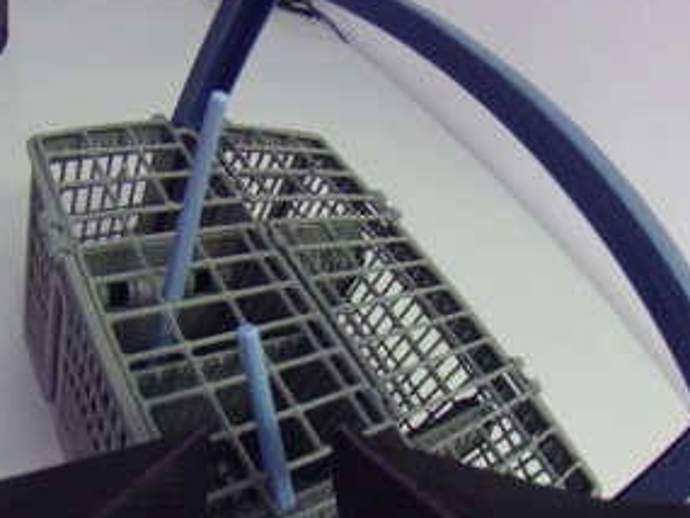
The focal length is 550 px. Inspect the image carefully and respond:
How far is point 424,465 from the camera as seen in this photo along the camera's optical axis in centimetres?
7.4

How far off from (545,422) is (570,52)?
0.561m

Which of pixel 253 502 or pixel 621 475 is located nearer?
pixel 253 502

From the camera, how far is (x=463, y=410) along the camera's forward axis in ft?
0.596

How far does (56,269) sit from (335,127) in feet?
1.550

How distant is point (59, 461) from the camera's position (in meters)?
0.212

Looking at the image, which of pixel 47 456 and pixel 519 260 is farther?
pixel 519 260

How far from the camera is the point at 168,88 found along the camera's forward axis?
50.3 cm

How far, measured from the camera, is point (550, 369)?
44.3cm

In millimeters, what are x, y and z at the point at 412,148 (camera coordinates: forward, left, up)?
(643, -82, 131)

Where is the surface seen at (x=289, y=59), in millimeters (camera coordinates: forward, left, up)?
(701, 69, 268)

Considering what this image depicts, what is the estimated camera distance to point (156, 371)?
0.461 feet

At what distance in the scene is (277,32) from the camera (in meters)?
0.768

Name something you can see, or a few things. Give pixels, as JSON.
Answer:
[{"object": "blue stick", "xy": [255, 383]}]

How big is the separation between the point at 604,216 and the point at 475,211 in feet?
1.659

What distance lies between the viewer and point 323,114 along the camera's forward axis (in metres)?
0.605

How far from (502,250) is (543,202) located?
0.160m

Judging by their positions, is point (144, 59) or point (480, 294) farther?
point (144, 59)
